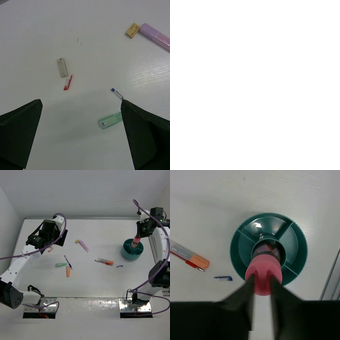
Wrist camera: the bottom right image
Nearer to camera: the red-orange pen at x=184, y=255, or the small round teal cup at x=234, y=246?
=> The small round teal cup, it seems.
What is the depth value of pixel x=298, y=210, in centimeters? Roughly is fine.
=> It's roughly 33 cm from the lens.
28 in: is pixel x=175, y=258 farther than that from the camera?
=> No
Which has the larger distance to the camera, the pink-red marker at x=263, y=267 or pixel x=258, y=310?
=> The farther one is pixel x=258, y=310.
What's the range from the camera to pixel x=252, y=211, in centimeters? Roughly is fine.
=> 34 cm.
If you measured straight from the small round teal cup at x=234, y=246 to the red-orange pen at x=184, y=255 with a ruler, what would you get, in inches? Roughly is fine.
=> My estimate is 7 in.
